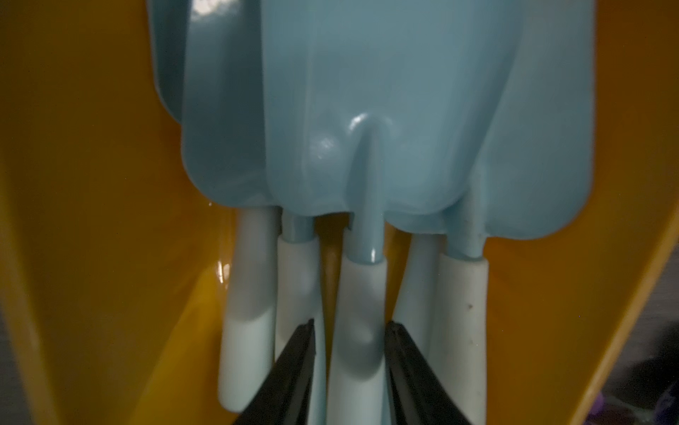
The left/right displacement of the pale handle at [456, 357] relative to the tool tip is 41 millimeters right.
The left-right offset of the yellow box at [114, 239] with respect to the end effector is 67 millimeters left.
